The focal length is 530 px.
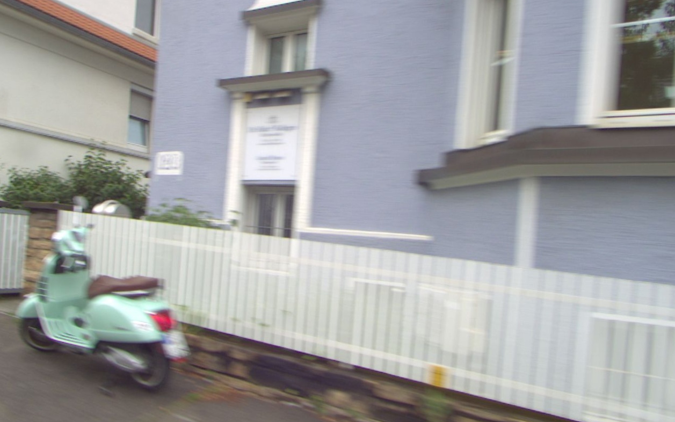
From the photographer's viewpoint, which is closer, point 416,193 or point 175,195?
point 416,193

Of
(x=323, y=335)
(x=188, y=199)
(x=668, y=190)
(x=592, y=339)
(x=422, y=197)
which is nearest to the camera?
(x=592, y=339)

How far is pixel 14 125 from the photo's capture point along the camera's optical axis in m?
11.5

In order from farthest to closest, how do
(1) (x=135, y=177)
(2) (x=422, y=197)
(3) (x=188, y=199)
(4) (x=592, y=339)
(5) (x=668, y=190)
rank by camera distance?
1. (1) (x=135, y=177)
2. (3) (x=188, y=199)
3. (2) (x=422, y=197)
4. (5) (x=668, y=190)
5. (4) (x=592, y=339)

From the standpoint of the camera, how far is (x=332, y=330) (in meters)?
4.27

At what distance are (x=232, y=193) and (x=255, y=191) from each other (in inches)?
13.0

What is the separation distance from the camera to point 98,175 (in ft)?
41.8

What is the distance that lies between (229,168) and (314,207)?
143cm

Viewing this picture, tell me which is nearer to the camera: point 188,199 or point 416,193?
point 416,193

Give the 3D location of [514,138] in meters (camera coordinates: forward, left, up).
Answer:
(4.71, -1.47, 0.58)

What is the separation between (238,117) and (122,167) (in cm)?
877

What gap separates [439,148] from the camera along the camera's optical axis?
229 inches

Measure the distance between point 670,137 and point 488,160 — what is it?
124cm

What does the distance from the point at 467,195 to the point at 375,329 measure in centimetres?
179

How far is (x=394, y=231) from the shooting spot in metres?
5.96

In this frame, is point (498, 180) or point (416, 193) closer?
point (498, 180)

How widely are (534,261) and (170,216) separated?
389cm

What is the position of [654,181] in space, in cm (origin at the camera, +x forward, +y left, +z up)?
(407, -225, 19)

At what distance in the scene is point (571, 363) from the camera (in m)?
3.47

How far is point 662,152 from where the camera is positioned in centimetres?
390

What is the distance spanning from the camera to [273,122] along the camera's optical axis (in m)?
6.79

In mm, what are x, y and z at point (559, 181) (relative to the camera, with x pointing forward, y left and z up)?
(4310, -1691, 207)

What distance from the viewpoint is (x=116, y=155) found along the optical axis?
14.2m
